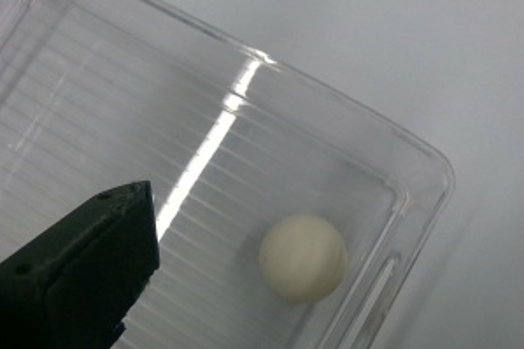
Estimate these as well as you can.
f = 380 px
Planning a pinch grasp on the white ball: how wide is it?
To grasp the white ball, the gripper must open about 46mm.
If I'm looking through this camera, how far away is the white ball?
Seen from the camera, the white ball lies at a depth of 198mm.
